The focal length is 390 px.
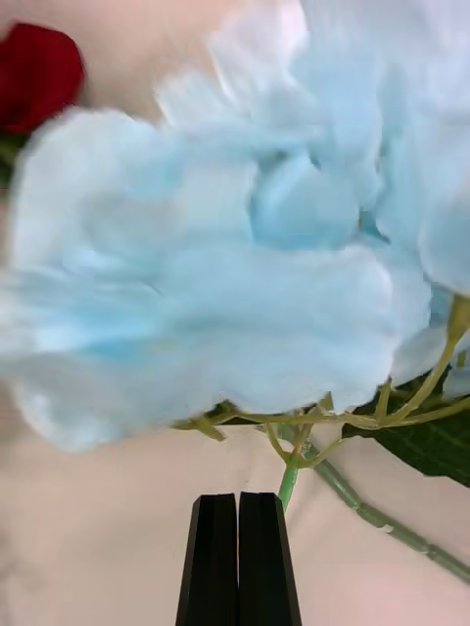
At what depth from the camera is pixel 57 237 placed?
0.218 ft

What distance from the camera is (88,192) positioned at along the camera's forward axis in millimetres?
66

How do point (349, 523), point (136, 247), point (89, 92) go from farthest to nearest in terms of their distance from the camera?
point (349, 523), point (89, 92), point (136, 247)

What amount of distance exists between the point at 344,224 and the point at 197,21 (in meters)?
0.09

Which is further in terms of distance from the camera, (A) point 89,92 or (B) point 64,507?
(B) point 64,507

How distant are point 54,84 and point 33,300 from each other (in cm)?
8.7

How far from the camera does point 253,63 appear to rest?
8.5 cm

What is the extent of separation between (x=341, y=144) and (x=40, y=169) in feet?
0.17

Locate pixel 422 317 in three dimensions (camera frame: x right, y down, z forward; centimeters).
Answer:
(2.9, 0.0, 5.8)

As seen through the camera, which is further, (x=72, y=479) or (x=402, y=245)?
(x=72, y=479)

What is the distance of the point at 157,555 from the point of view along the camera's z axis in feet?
0.59

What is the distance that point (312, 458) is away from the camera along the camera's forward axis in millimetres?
139

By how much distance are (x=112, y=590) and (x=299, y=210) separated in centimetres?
21.2

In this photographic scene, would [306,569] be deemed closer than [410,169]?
No

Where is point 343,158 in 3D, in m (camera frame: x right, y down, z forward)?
(0.020, -0.027, 0.067)

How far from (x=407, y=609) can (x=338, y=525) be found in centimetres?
5.1

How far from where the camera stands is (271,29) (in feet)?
0.28

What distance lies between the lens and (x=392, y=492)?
0.487ft

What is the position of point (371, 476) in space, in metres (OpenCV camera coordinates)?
(0.055, 0.063, 0.148)

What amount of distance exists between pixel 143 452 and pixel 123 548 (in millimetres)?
57

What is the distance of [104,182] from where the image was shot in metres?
0.07

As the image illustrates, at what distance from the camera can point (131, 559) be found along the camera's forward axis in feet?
0.60

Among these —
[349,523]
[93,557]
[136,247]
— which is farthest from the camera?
[93,557]
